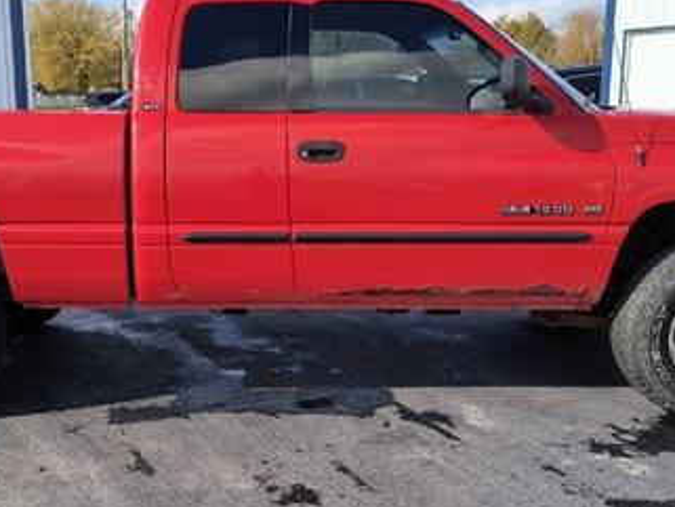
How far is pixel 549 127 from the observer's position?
442 centimetres

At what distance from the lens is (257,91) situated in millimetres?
4356

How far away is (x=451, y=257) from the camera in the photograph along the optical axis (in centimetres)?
446

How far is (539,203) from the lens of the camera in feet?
14.5

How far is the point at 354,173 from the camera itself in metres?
4.29

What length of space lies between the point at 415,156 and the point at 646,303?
1.37 meters

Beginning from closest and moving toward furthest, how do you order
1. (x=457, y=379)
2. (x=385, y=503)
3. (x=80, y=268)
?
(x=385, y=503)
(x=80, y=268)
(x=457, y=379)

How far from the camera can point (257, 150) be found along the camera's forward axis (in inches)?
167

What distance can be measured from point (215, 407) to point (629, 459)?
6.52 feet

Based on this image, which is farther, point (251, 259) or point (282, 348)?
point (282, 348)

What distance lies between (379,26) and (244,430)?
2.09m

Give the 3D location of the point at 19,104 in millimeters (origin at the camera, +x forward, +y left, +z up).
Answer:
(10905, 3953, 1865)

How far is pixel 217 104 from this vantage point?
14.2ft

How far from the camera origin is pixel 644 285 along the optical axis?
464 cm

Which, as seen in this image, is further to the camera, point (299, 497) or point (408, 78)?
point (408, 78)

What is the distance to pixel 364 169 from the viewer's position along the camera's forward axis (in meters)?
4.30

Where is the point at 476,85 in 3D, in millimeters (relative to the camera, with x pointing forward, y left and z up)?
(4478, -662, 813)

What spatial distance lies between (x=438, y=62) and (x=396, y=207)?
2.49ft

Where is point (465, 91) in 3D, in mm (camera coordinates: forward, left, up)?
(4468, -611, 782)

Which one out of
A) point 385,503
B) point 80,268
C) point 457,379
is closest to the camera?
point 385,503

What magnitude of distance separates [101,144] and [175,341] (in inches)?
78.5

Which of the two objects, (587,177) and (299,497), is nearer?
(299,497)

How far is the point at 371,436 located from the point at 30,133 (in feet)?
7.07
